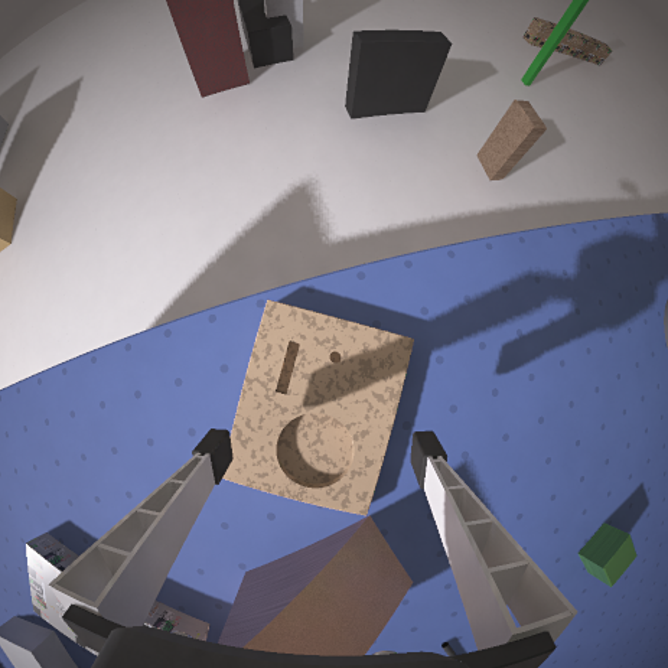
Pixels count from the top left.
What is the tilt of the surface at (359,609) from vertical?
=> 43°
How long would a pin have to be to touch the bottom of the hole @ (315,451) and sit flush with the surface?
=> 1 cm
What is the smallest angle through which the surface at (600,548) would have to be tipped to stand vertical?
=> 0°
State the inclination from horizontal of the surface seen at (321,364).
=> 0°
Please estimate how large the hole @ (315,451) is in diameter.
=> 5 cm
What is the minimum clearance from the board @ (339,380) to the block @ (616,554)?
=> 21 cm
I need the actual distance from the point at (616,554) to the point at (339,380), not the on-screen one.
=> 28 cm
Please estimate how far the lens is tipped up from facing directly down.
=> 8°
